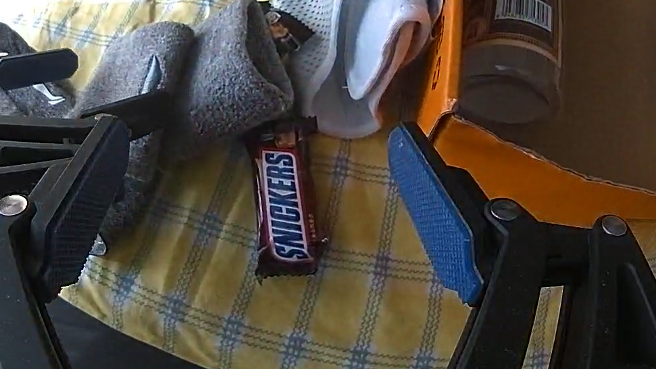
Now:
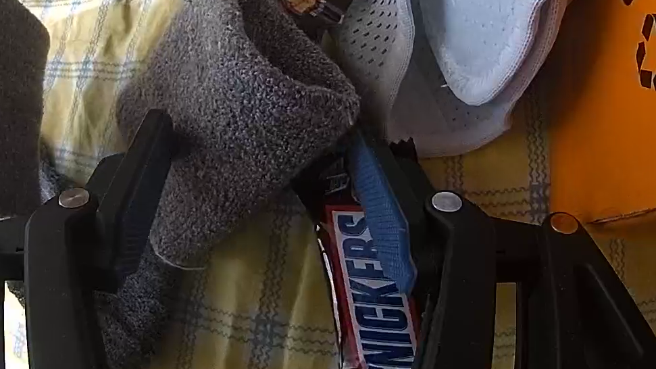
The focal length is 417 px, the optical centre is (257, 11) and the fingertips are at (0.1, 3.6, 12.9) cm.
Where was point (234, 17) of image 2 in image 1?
[242, 33]
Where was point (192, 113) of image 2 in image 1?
[200, 77]
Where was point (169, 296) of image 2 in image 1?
[149, 192]
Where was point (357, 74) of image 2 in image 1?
[298, 78]
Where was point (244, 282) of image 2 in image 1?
[202, 189]
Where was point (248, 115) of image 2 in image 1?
[232, 87]
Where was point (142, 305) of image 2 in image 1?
[130, 195]
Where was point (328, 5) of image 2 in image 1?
[292, 38]
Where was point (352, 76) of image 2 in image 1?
[295, 80]
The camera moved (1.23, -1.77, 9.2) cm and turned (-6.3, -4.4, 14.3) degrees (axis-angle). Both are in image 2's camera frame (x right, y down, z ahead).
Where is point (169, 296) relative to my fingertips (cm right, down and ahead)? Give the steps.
Match in image 1: (149, 192)
Lens distortion: too large to triangulate
Depth by eye ≈ 11.6 cm
Right of the camera ≈ -3.0 cm
Down from the camera ≈ 9.7 cm
Offset = (right, down, depth) − fingertips = (-3.0, 9.7, 11.6) − (0.1, 3.6, 12.9) = (-3.1, 6.1, -1.3) cm
Between the fingers? no
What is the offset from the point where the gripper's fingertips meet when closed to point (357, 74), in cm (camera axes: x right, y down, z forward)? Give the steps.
Match in image 1: (298, 78)
Lens distortion: small
Corrected for the turn = (298, 78) rotated by (6.3, 4.4, -14.3) degrees = (339, 16)
Parallax in y = 16 − 74 = -58 px
Pixels from centre = 16 − 11 = 5 px
Depth = (focal length × move down − pixels from centre × move ahead) / parallax = (417 × (-1.77) − 5 × 9.2) / (-58) = (-738.09 − 46) / (-58) = -784.09 / (-58) = 13.5 cm
Right of the camera = (x − centre x) × depth / focal length = (357 − 257) × 13.5 / 417 = 3.2 cm
Down from the camera = (y − centre y) × depth / focal length = (74 − 11) × 13.5 / 417 = 2.0 cm
Offset = (right, down, depth) − fingertips = (3.2, 2.0, 13.5) − (0.1, 3.6, 12.9) = (3.1, -1.6, 0.6) cm
Between the fingers? maybe
